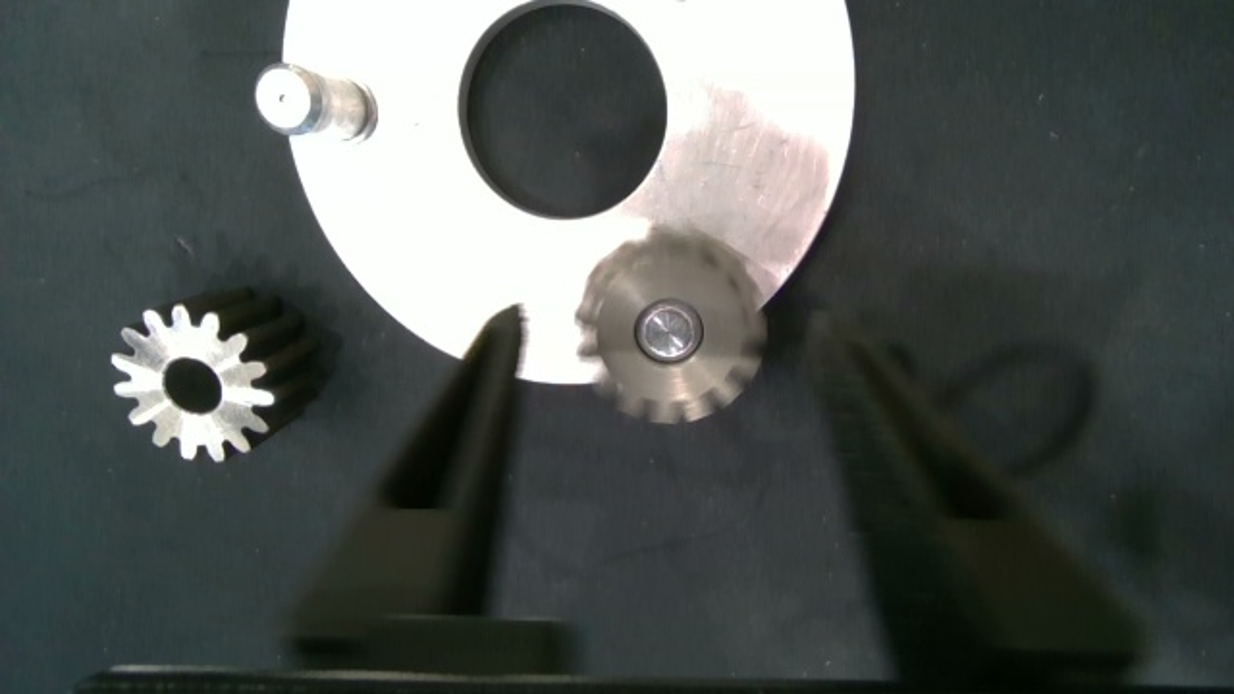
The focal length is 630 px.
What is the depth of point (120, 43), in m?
0.157
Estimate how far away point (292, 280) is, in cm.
17.3
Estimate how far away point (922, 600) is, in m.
0.079
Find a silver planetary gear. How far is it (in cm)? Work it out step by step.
Pixel: (670, 319)
Edge pixels: (627, 243), (714, 409)
Size in the image = sqrt((714 - 627)**2 + (409 - 243)**2) = 187 px
Actual size ~ 4.0 cm
Distance from the camera = focal length * actual size / size in the image = 630 * 4.0 / 187 = 13.5 cm
